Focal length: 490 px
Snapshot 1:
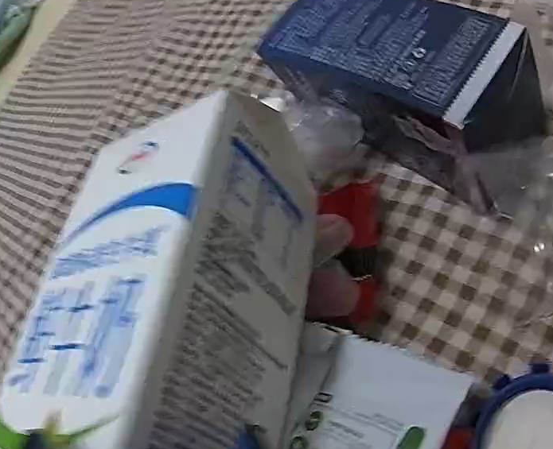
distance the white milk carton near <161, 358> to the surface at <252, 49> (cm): 32.0
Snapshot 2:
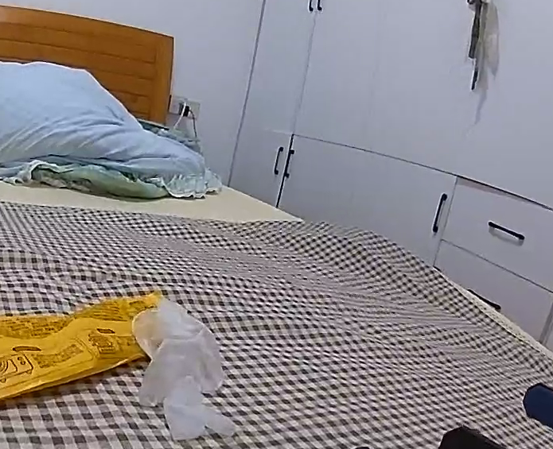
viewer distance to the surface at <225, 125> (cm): 236.6
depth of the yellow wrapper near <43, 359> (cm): 27.6
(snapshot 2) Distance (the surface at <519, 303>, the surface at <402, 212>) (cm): 50.7
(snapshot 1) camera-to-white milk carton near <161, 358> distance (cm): 10.7
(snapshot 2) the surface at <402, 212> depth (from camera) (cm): 159.3
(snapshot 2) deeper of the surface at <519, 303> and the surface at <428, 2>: surface at <428, 2>
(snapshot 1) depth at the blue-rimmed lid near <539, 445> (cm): 14.8
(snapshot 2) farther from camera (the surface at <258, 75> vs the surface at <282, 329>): surface at <258, 75>
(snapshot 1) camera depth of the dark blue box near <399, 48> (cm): 21.5
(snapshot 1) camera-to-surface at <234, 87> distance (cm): 36.1
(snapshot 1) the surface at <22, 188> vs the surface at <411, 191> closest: surface at <411, 191>
